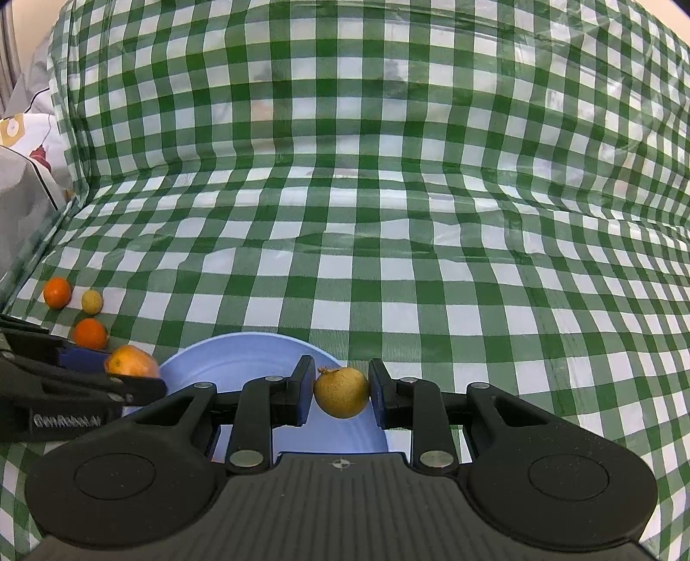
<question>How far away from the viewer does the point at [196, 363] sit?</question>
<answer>22.4 cm</answer>
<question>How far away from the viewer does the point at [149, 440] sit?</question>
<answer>5.6 cm</answer>
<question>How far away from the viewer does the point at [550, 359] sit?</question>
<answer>24.3 cm</answer>
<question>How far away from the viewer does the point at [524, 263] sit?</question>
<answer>31.5 cm</answer>
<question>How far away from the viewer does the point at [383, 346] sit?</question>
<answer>25.5 cm</answer>
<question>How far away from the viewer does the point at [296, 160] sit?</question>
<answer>42.4 cm</answer>
